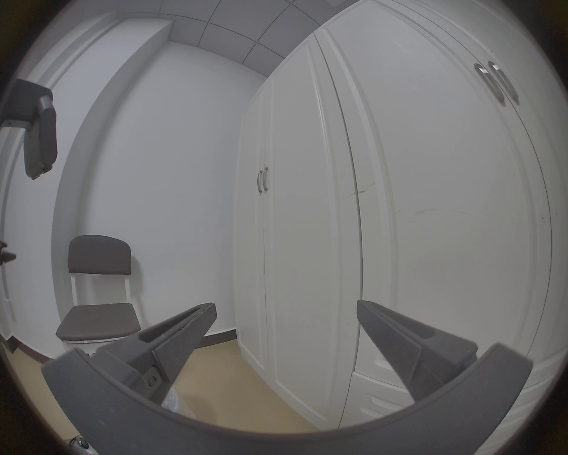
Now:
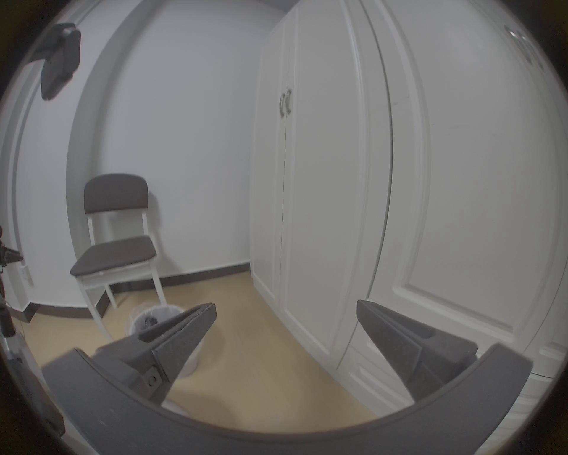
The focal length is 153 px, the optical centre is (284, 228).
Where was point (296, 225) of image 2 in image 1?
[279, 301]
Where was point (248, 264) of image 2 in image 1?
[234, 331]
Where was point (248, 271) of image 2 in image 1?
[235, 340]
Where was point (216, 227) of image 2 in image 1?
[199, 294]
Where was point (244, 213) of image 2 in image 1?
[227, 279]
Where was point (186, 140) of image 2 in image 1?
[170, 207]
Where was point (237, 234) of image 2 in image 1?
[222, 301]
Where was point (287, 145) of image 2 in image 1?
[265, 222]
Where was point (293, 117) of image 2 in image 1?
[270, 194]
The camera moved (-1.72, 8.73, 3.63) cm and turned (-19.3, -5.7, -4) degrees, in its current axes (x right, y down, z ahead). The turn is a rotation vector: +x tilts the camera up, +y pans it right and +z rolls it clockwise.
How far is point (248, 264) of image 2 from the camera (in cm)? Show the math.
Same point in image 1: (234, 331)
Lens distortion: too large to triangulate
Estimated depth ≈ 127.9 cm
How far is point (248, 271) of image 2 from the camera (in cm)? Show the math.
Same point in image 1: (235, 340)
Lens distortion: too large to triangulate
Estimated depth ≈ 129.1 cm
